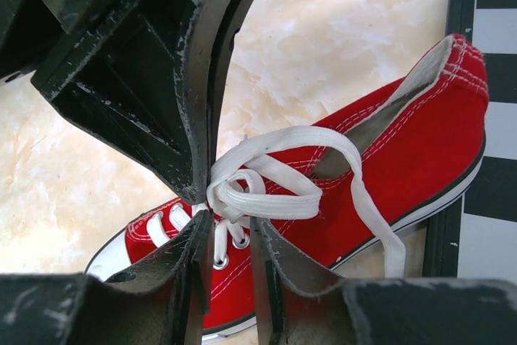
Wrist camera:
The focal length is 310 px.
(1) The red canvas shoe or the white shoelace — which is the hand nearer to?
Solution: The white shoelace.
